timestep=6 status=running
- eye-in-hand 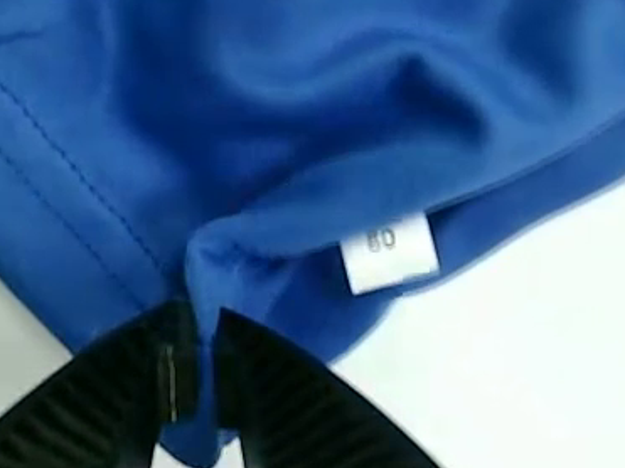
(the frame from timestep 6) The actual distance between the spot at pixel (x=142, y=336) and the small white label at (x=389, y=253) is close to 4 cm.
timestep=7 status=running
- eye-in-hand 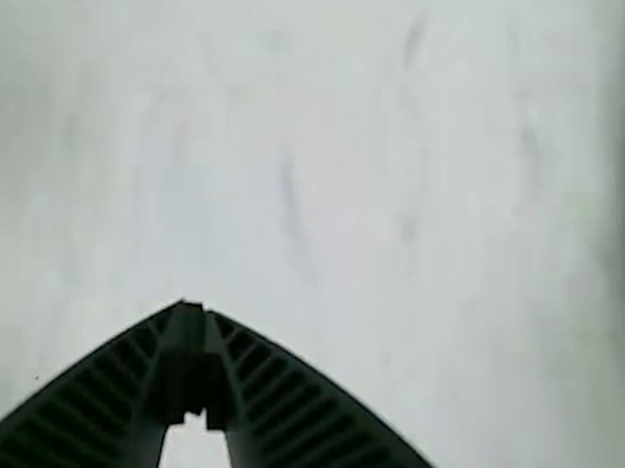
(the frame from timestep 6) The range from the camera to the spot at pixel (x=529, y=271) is 14 cm.
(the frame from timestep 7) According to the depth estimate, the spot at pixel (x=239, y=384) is 11 cm from the camera.
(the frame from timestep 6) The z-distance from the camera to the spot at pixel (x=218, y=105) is 12 cm.
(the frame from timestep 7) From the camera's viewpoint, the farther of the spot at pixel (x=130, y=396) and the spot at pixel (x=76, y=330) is the spot at pixel (x=76, y=330).
